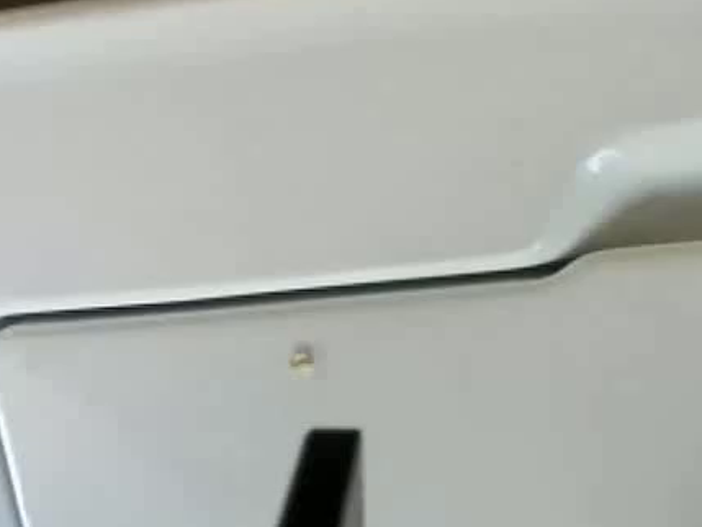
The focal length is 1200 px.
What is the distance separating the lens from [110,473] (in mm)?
361

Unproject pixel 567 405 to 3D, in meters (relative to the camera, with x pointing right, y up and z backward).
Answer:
(0.057, -0.037, -0.311)

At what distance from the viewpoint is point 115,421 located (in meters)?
0.357

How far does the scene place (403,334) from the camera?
32.3 centimetres

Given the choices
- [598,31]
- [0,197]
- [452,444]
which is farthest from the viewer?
[0,197]

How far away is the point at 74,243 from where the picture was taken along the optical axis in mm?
349

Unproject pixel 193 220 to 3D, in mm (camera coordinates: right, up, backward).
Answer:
(-42, 11, -335)

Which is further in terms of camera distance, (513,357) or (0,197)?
(0,197)

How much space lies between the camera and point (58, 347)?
1.178ft

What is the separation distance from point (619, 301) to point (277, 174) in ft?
0.317

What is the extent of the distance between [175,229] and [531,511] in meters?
0.124

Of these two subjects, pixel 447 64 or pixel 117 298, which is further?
pixel 117 298

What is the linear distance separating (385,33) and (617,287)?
87 millimetres

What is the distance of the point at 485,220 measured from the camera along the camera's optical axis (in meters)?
0.310

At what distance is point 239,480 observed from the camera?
347 millimetres

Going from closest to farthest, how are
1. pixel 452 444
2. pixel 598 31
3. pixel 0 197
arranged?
1. pixel 598 31
2. pixel 452 444
3. pixel 0 197

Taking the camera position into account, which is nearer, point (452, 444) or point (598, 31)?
point (598, 31)

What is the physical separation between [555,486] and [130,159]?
0.146 metres

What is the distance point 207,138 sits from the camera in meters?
0.328

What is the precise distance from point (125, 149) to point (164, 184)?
0.014 metres

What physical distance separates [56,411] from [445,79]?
0.155 meters

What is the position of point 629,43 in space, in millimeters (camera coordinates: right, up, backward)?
(67, 53, -289)

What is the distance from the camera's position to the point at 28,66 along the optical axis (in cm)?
34.0
